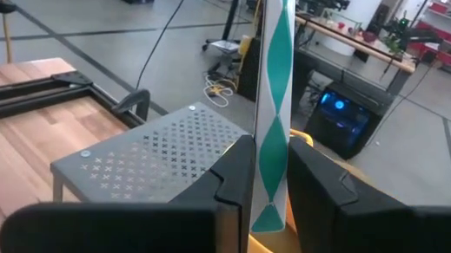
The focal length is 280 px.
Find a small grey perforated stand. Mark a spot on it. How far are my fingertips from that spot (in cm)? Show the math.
Where the fingertips would meet: pixel (275, 146), depth ~ 10.9 cm
Small grey perforated stand: pixel (142, 165), depth ~ 31.1 cm
Forward = object depth - fingertip depth = 31.1 - 10.9 = 20.2 cm
Right of the fingertips ~ -12.7 cm
Down from the fingertips ~ 5.6 cm
Total distance = sqrt(forward**2 + right**2 + down**2) = sqrt(20.2**2 + (-12.7)**2 + 5.6**2) = 24.5 cm
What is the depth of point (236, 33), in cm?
410.9
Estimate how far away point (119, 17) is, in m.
3.593
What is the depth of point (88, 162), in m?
0.292
